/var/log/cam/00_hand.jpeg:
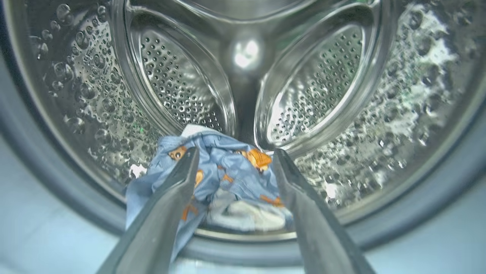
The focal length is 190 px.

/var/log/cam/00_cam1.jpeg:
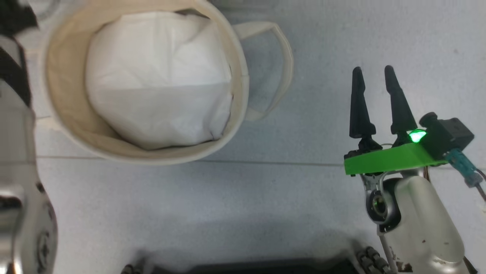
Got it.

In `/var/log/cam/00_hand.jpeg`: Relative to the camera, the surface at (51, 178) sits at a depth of 156 mm.
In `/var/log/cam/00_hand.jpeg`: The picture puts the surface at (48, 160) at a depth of 159 mm.
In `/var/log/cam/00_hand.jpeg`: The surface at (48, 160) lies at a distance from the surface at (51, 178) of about 17 mm.
